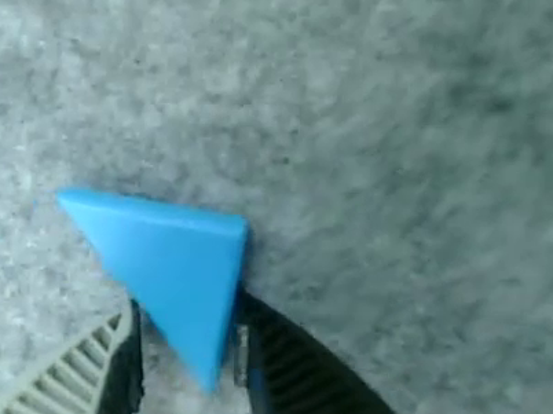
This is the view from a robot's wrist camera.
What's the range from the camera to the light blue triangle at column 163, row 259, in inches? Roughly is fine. 5 in.
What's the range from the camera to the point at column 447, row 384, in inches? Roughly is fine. 6 in.
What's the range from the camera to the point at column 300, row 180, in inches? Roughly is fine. 6 in.
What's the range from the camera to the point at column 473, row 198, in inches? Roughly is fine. 6 in.
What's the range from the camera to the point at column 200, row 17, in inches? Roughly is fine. 5 in.
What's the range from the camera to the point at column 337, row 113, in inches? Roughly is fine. 6 in.
